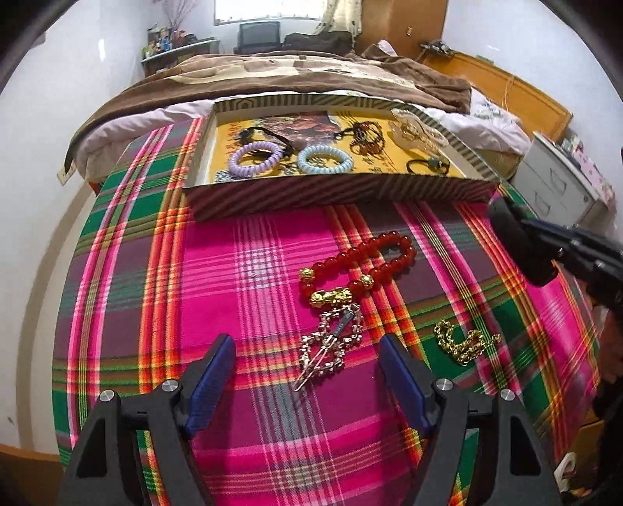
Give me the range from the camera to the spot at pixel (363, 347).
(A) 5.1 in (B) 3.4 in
A
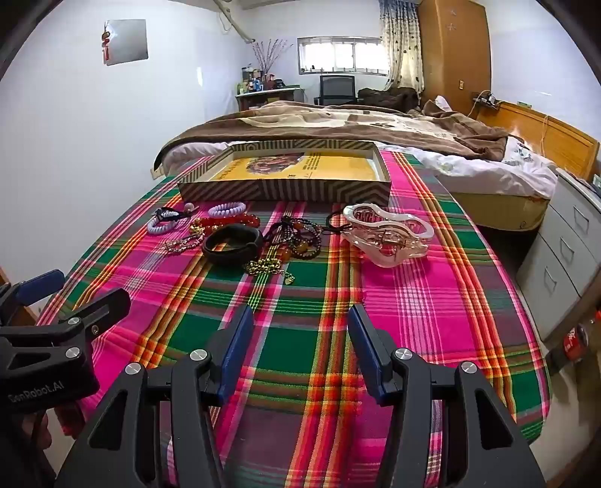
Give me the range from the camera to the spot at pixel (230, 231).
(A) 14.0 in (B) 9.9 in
B
